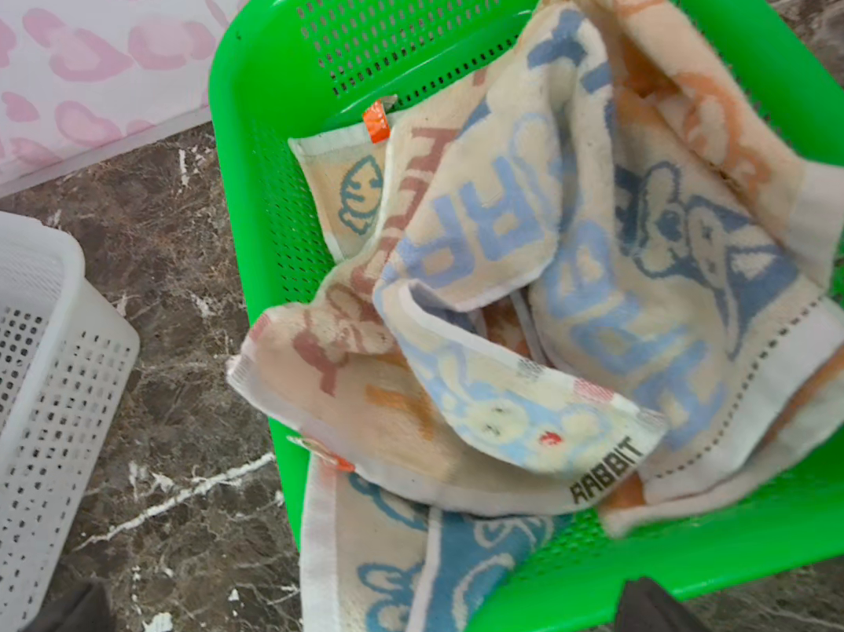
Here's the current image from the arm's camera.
[request] Say the depth of the green basket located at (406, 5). A rough figure will do.
[reply] The green basket sits about 37 centimeters away.
[request] How far do I need to slide sideways to line up with the green basket? A rough figure will do.
[reply] Should be 4 centimeters right.
